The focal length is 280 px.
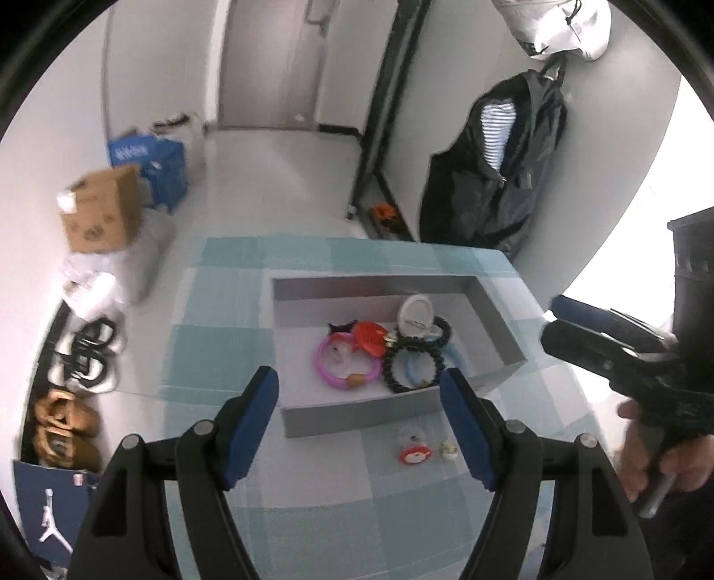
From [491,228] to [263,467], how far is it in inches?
19.58

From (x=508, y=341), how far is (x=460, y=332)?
0.203ft

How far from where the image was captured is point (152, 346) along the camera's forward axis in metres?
0.578

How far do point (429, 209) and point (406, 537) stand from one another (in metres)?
0.593

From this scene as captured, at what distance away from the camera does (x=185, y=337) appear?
7.84 inches

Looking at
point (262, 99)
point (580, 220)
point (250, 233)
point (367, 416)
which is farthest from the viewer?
point (262, 99)

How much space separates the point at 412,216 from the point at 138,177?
104.9cm

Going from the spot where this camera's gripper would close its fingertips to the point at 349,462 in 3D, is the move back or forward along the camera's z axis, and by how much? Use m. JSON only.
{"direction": "forward", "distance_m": 0.039}

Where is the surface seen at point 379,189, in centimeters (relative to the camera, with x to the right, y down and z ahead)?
(11.3, -61.6, 138.6)

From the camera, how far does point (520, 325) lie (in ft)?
0.979

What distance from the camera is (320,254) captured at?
12.13 inches

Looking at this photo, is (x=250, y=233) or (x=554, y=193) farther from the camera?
(x=250, y=233)

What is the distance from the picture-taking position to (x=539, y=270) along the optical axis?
446mm

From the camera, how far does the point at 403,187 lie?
1.160m

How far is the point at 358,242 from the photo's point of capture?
336 mm

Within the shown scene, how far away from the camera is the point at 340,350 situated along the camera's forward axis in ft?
0.692

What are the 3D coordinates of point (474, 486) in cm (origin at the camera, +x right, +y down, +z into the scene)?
(9.1, 14.3, 16.7)

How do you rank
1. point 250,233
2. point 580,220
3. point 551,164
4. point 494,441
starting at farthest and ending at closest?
1. point 250,233
2. point 551,164
3. point 580,220
4. point 494,441

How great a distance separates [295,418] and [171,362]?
124mm

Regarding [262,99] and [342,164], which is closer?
[342,164]

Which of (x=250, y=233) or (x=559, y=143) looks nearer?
(x=559, y=143)

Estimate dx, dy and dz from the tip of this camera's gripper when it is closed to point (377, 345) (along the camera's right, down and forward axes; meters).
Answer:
(0.016, 0.000, 0.093)

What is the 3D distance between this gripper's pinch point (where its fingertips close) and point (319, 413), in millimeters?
34

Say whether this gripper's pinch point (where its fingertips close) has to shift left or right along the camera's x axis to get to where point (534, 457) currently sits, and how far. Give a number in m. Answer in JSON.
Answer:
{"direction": "right", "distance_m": 0.049}

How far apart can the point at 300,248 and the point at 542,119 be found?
0.451m

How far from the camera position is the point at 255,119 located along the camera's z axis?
1.796 m

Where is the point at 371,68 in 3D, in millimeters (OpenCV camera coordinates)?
(109, -1861, 1575)
